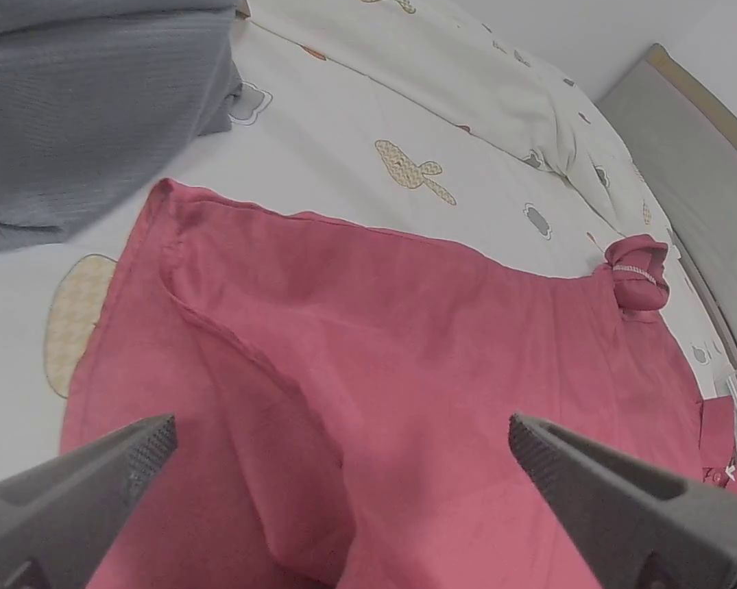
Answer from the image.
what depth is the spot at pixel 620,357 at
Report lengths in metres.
Its depth is about 0.287 metres.

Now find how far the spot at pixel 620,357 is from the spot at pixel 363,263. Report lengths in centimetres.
Best guess: 27.1 centimetres.

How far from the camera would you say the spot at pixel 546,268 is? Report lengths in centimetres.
Somewhere near 33.1 centimetres.

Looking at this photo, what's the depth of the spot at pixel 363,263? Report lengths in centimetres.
Close to 16.6 centimetres.

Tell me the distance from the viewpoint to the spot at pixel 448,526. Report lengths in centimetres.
Somewhere near 13.6 centimetres.

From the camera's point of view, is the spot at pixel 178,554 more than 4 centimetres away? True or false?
true

